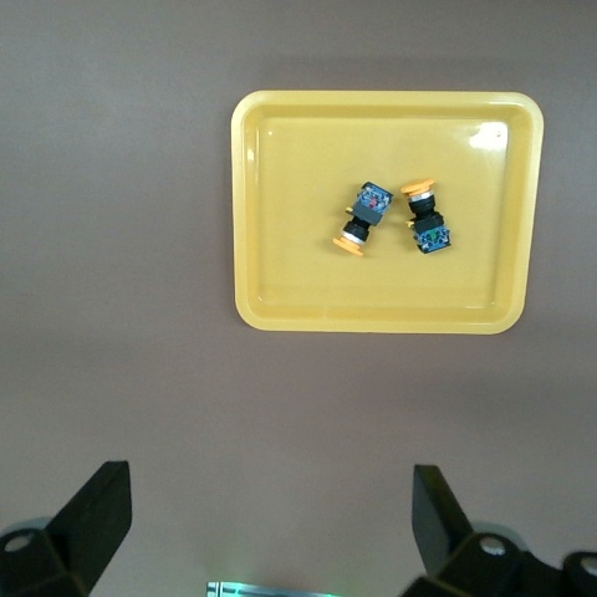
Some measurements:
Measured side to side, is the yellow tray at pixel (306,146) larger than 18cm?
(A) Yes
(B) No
(A) Yes
